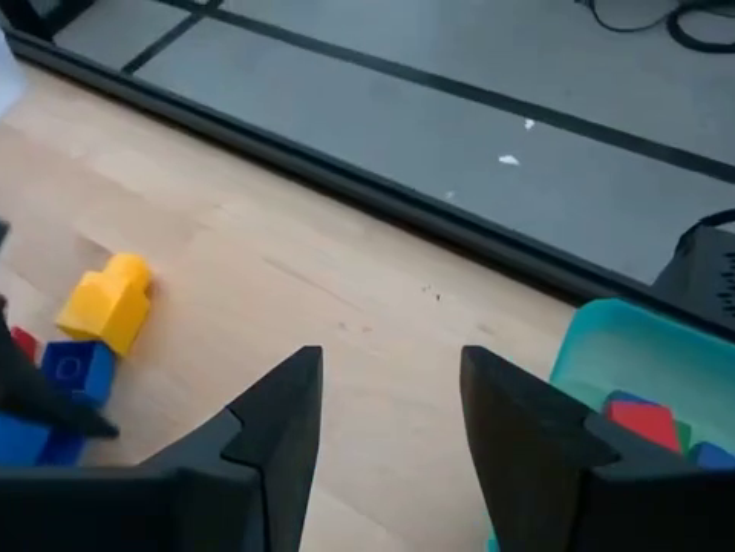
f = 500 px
Prompt: How far from the camera would you say the teal tray @ 680,368 is in cm?
Response: about 24 cm

Prompt: If you measured straight from the spot at pixel 201,405 to the teal tray @ 680,368 with a ruler, what would you get in cm?
Response: about 24 cm

Prompt: Of the yellow block @ 109,299 and the spot at pixel 412,244, which is a longer way from the camera?
Response: the spot at pixel 412,244

Prompt: Please identify which of the spot at pixel 423,318 and the spot at pixel 663,114 is nearest the camera.
Response: the spot at pixel 423,318

Prompt: Now find how far the spot at pixel 164,285 is from the yellow block @ 109,299. Measure in cm.
Response: about 4 cm

Prompt: depth check: the spot at pixel 201,405 vs the spot at pixel 164,285, which is farther
Response: the spot at pixel 164,285

